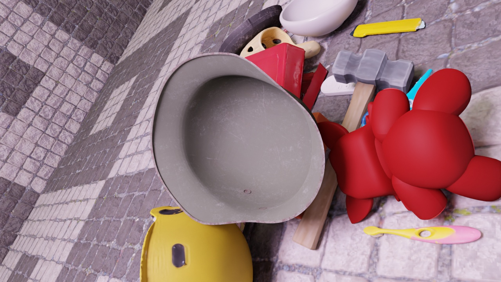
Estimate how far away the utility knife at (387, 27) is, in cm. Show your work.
Edges: (350, 33), (425, 24)
Actual size across the line of sight ≈ 14.0 cm
Size in pixels = √((425 − 350)² + (33 − 24)²) = 76 px
Focal length ≈ 360 px
Depth = focal length × actual size ÷ size in pixels = 360 × 14.0 ÷ 76 = 66.3 cm
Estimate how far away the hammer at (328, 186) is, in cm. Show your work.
Edges: (364, 83), (303, 246)
Actual size across the line of sight ≈ 26.9 cm
Size in pixels = √((364 − 303)² + (246 − 83)²) = 174 px
Depth = focal length × actual size ÷ size in pixels = 360 × 26.9 ÷ 174 = 55.7 cm
